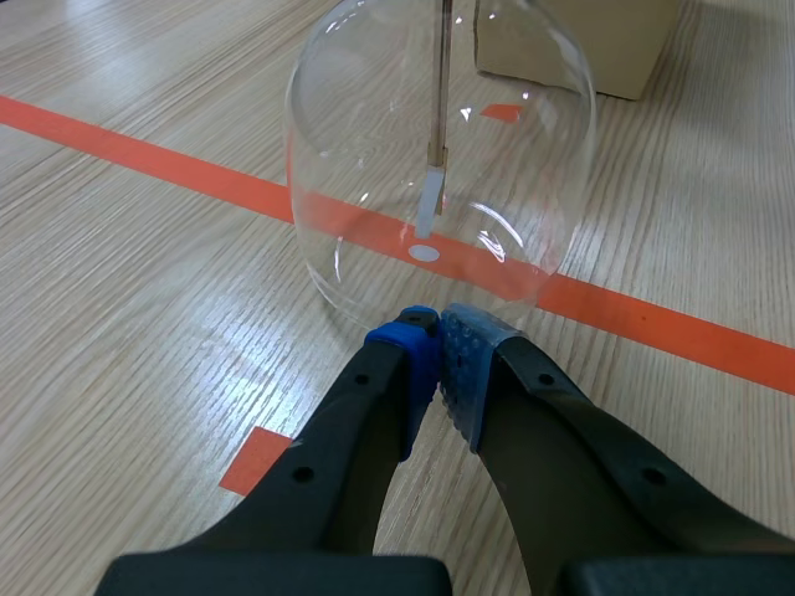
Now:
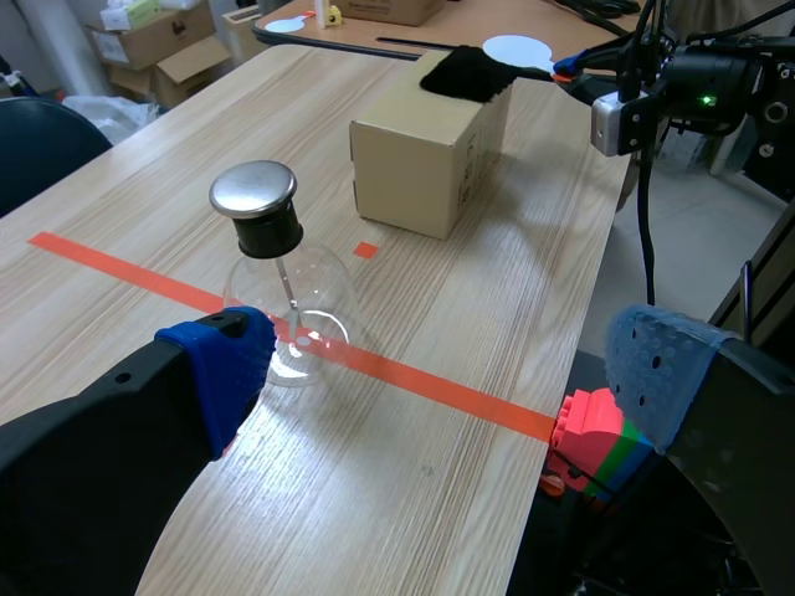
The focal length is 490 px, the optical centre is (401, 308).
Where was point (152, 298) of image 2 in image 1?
[116, 176]
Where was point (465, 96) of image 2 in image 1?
out of view
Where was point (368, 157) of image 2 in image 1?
out of view
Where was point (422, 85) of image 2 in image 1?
out of view
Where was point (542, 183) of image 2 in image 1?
[764, 28]
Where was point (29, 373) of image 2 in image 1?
out of view
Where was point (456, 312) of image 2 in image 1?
[707, 209]
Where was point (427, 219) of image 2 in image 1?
[619, 53]
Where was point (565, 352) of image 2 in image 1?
out of view
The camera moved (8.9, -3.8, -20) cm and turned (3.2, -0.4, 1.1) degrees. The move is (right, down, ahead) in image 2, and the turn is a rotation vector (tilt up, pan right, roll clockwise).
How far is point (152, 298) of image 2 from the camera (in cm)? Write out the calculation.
In image 1: (116, 176)
Lens distortion: small
Without the rotation = (116, 176) rotated by (-3.2, 0.4, -1.1) degrees = (122, 211)
Disparity in y = 211 - 298 = -87 px
Pixels from centre = 211 - 308 = -97 px
Depth = (focal length * move down - pixels from centre * move ahead) / disparity = (490 * (-3.8) - (-97) * (-20)) / (-87) = (-1862 - 1940) / (-87) = -3802 / (-87) = 43.7 cm
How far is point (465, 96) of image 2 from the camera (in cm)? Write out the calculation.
In image 1: out of view, so can't triangulate
Estimated depth ~ 44.3 cm
